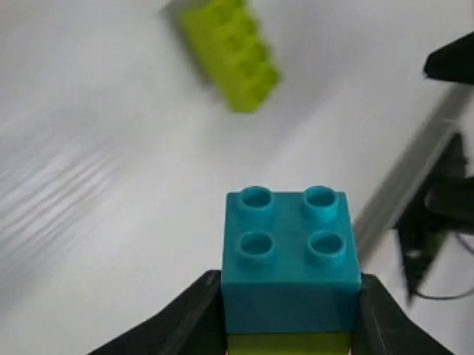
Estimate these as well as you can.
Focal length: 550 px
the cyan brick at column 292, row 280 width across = 31 mm
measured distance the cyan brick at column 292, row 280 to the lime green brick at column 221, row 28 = 196 mm
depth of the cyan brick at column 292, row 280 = 122 mm
